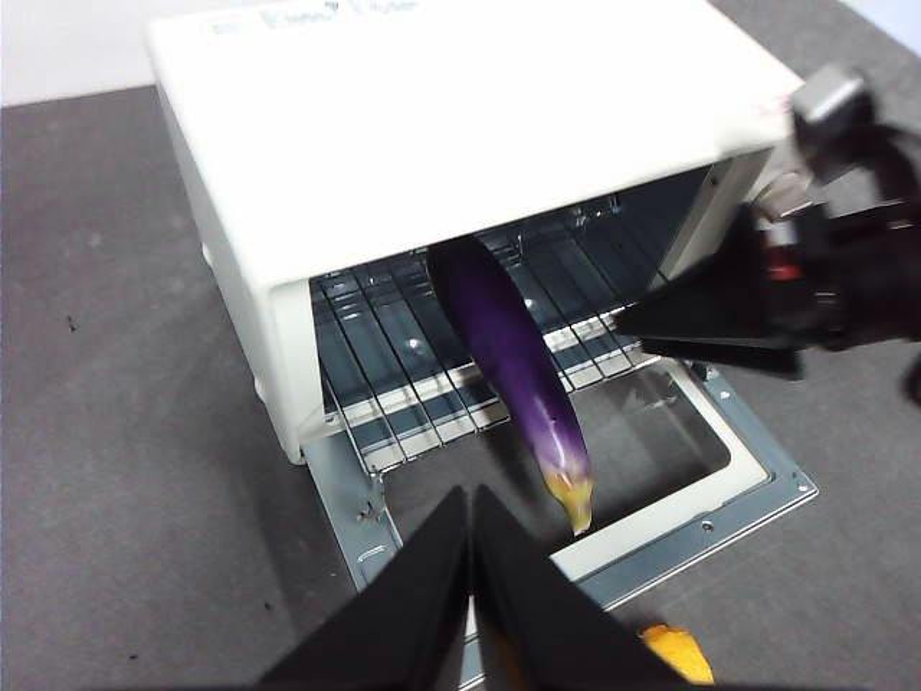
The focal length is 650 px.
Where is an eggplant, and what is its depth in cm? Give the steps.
Pixel: (481, 301)
Edges: (498, 394), (553, 361)
Apparent size = √((553 - 498)² + (394 - 361)²) = 64 px
Physical size ≈ 3.7 cm
Distance = focal length × physical size / apparent size = 650 × 3.7 / 64 = 37.6 cm
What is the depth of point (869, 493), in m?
0.479
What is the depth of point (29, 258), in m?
0.512
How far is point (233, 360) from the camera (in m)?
0.480
